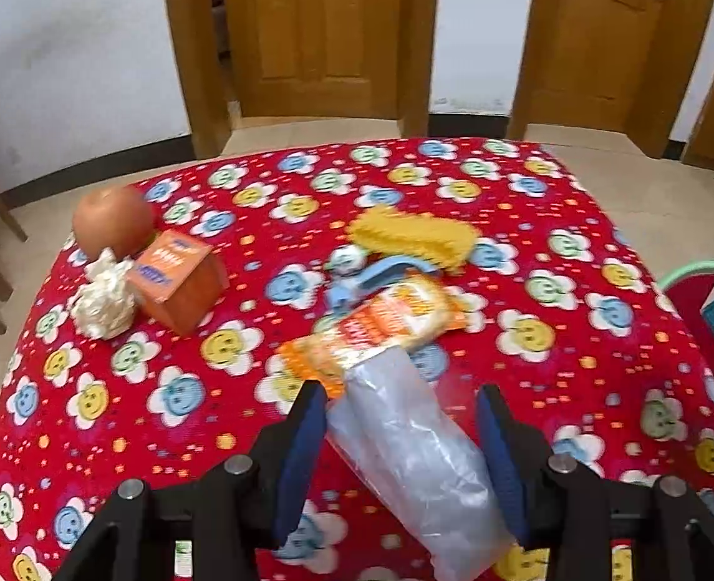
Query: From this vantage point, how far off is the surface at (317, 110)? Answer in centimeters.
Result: Roughly 163.3 cm.
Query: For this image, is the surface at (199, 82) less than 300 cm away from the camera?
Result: yes
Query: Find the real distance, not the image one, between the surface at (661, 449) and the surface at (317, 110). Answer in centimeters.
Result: About 177.8 cm, straight-line.
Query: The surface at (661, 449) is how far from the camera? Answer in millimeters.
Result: Somewhere near 158 mm.
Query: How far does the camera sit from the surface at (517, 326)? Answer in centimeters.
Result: Maybe 22.6 cm.
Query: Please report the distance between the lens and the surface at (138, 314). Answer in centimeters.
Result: That's 24.7 cm.
